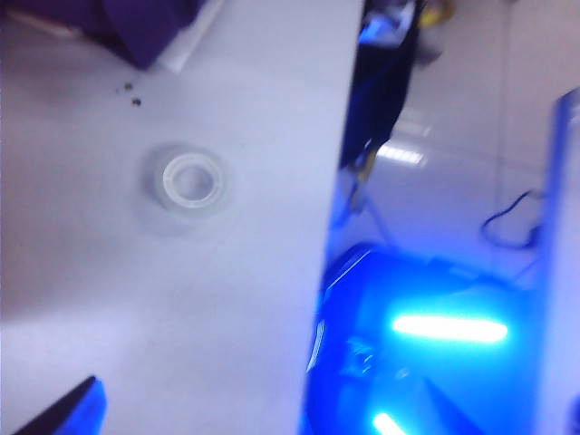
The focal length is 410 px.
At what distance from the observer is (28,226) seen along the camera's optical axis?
251 mm

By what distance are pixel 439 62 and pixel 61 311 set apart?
117.0 centimetres

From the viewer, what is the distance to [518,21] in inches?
49.16

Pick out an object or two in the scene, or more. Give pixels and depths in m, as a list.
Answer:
- tape (188, 180): 0.280 m

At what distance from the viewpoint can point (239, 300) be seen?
0.27 metres

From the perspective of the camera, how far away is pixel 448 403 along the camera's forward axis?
0.08 m

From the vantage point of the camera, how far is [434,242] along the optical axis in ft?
3.57

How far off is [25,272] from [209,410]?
13.9 cm

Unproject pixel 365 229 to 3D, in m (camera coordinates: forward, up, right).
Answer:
(1.065, -0.029, 0.176)

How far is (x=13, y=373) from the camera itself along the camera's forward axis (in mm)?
236

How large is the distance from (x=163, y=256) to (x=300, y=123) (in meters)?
0.14

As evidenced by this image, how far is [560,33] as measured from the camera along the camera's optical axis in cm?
128.0

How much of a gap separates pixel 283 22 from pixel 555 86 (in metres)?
1.24

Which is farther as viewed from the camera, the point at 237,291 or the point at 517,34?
the point at 517,34

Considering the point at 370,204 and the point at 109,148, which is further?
the point at 370,204

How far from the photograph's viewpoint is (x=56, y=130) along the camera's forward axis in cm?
26.4

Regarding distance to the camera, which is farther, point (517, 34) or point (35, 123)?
point (517, 34)

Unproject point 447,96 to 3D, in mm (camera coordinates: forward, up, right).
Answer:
(1150, 340, 416)
